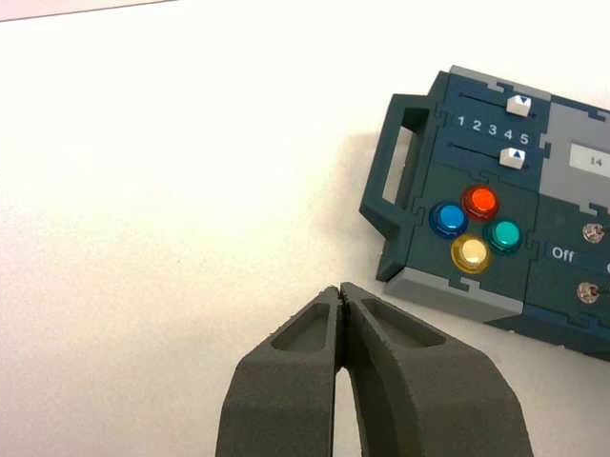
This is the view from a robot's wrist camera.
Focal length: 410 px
Of the spot at (533, 403) and the spot at (145, 144), is the latter farther from the camera? (Y/N)
Y

What's the camera depth reading for the box seen at (577, 210) in cm? Just the number.
35.5

Who's farther from the camera here, the spot at (597, 327) or the spot at (225, 313)?
spot at (225, 313)

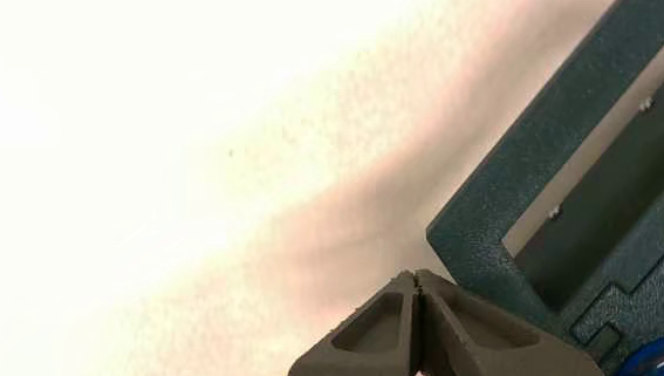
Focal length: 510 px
Of the spot at (583, 325) and the spot at (149, 175), is the latter farther from the camera? (Y/N)
Y

What's the camera depth reading for the spot at (627, 258) in cm? Just the number.
11.9

Who's farther from the camera here, the spot at (135, 351) or the spot at (614, 76)?
spot at (135, 351)

